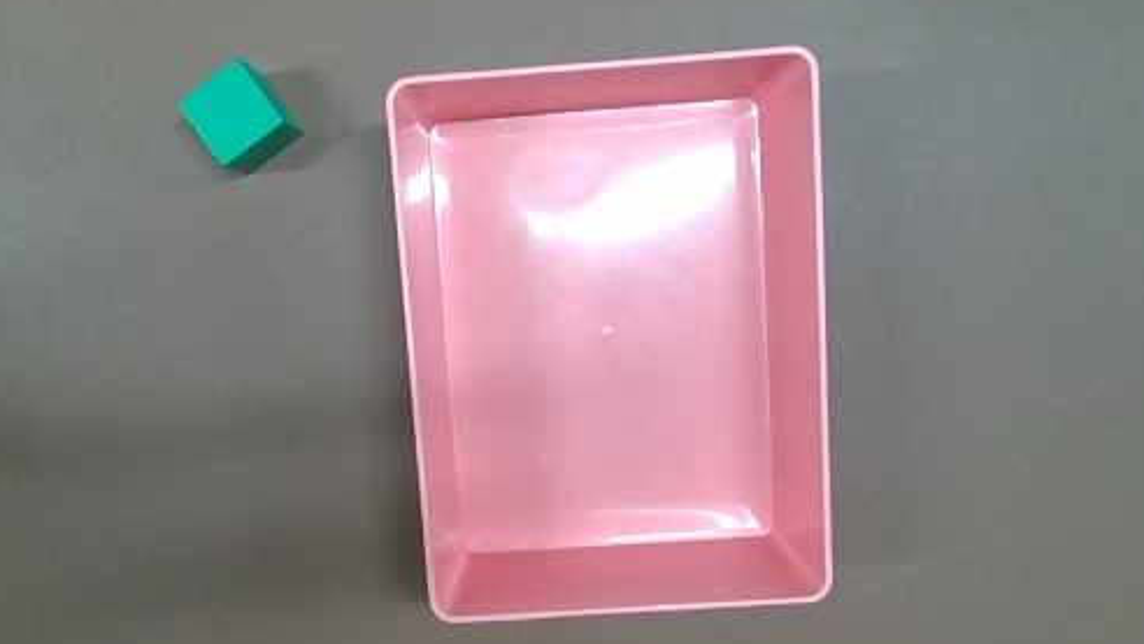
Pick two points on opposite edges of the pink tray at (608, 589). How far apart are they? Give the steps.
Actual size: about 32.6 cm
Opposite edges: (600, 64), (642, 609)
Size in pixels = sqrt((642 - 600)^2 + (609 - 64)^2) = 547 px
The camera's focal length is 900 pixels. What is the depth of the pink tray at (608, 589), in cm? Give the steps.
Distance = focal length * actual size / size in pixels = 900 * 32.6 / 547 = 53.6 cm
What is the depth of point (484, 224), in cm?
60.9
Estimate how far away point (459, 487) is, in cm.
63.7
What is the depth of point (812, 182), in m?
0.513
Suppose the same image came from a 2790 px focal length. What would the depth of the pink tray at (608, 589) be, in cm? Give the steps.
Distance = focal length * actual size / size in pixels = 2790 * 32.6 / 547 = 166.3 cm
